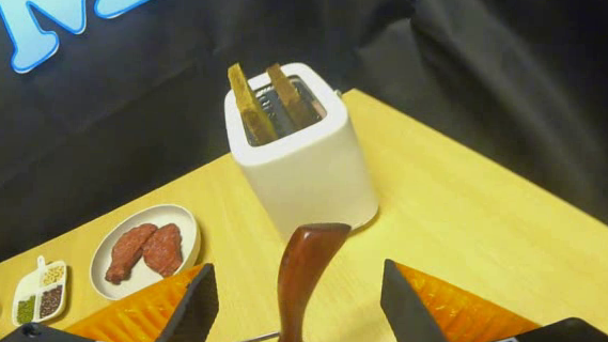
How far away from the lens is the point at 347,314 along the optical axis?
30.2cm

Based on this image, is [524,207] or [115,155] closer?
[524,207]

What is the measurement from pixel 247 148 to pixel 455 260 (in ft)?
0.785

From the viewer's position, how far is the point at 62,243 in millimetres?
546

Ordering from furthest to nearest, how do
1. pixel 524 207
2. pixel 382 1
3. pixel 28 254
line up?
1. pixel 382 1
2. pixel 28 254
3. pixel 524 207

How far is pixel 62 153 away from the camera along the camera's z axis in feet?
1.828

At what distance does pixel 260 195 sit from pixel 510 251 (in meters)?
0.258

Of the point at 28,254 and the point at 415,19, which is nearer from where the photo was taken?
the point at 28,254

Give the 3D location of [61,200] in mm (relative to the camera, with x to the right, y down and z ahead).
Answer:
(-509, 90, 588)

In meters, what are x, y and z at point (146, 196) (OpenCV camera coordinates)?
(-0.291, 0.060, 0.590)

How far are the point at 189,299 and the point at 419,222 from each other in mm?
303

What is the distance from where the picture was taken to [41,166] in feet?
1.778

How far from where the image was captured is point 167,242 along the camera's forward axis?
0.445m

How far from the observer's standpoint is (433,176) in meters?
0.407

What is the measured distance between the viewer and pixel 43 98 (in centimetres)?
49.7

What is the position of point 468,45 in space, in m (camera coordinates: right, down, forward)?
(0.366, -0.300, 0.639)

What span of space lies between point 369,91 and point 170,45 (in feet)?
1.639

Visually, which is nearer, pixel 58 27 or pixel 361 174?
pixel 361 174

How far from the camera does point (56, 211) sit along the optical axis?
588mm

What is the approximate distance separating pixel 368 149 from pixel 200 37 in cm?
40.8

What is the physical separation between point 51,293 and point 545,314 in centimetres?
65.6

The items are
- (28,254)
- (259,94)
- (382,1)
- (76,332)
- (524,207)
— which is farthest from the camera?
(382,1)

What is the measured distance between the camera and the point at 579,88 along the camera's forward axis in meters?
0.495
